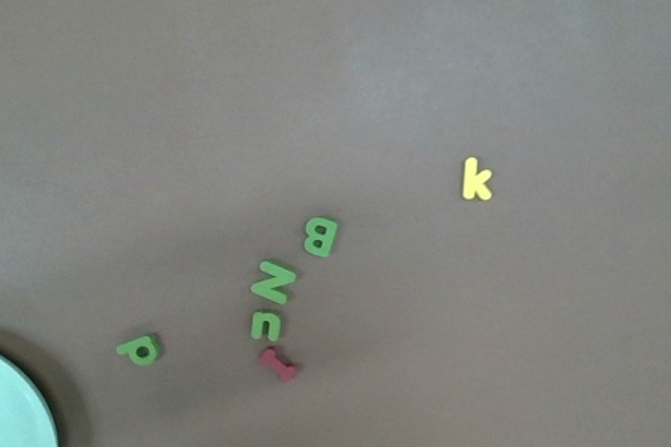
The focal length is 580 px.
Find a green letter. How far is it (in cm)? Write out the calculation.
Location: (320, 230)
Edges: (315, 256), (323, 218)
Span in pixels = sqrt((323 - 315)^2 + (256 - 218)^2) = 39 px
Physical span ≈ 3.3 cm
Depth = focal length * physical span / span in pixels = 580 * 3.3 / 39 = 49.1 cm
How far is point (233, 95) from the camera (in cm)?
46.9
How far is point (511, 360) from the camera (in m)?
0.51
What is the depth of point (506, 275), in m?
0.49
